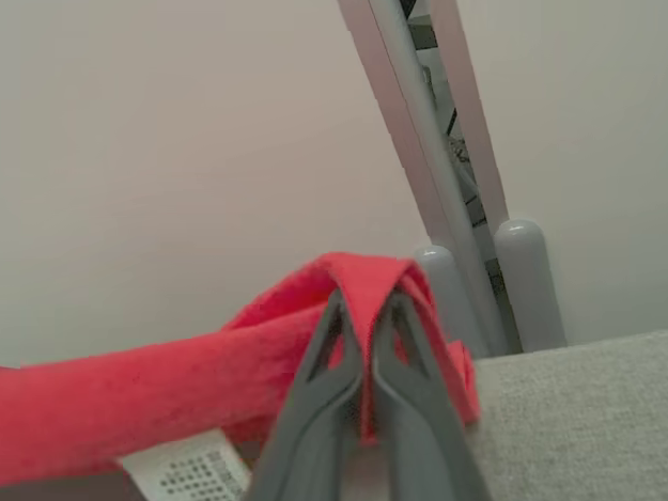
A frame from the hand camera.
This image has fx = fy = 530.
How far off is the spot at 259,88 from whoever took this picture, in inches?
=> 14.6 inches.
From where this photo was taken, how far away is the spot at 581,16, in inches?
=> 11.9 inches.
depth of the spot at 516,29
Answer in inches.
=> 12.5 inches.
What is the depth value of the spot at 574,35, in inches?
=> 12.3 inches.
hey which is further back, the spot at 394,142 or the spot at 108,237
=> The spot at 108,237.
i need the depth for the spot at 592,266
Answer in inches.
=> 16.4 inches.
